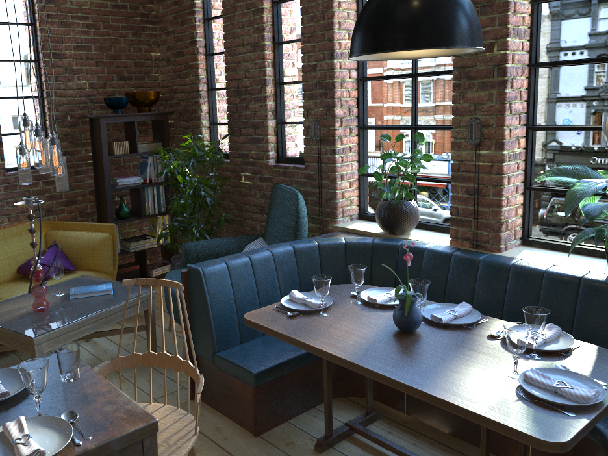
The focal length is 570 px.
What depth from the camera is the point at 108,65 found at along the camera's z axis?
16.9 ft

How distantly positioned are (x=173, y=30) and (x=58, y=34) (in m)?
1.03

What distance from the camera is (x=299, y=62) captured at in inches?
171

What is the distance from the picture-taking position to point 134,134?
201 inches

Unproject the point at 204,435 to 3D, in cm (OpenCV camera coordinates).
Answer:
(-52, 109, 301)

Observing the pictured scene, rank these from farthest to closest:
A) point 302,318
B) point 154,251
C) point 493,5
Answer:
point 154,251 → point 493,5 → point 302,318

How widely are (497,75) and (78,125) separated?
3617mm

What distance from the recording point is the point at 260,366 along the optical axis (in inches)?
117

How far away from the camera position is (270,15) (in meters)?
4.40

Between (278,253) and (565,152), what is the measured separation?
66.5 inches

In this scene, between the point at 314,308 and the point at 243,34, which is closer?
the point at 314,308

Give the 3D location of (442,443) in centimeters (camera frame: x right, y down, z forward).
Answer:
(68, 107, 296)

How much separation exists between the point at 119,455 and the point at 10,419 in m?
0.40

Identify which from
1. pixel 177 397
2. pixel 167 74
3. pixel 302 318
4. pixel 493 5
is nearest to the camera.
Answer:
pixel 177 397

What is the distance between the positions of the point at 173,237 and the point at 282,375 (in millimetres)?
2192

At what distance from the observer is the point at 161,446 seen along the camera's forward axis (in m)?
2.15

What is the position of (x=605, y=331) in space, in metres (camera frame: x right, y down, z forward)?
(1.37, 0.47, 2.77)

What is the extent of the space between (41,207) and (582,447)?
14.2ft

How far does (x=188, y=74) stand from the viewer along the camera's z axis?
5167 millimetres

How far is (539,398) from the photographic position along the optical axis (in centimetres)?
207

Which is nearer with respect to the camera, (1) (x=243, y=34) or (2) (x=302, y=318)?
(2) (x=302, y=318)

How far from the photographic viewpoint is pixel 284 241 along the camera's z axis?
402cm

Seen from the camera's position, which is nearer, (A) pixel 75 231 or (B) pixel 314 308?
(B) pixel 314 308
